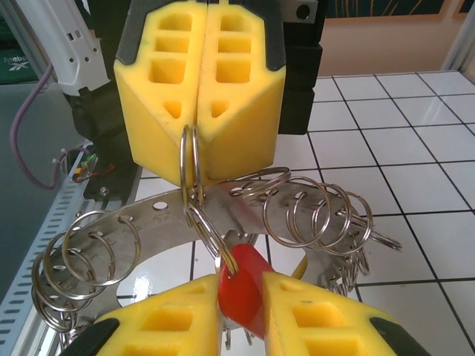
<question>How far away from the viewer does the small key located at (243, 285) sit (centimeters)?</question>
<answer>8.4</answer>
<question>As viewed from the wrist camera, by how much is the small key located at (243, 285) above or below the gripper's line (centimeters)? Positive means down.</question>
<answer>-0.8</answer>
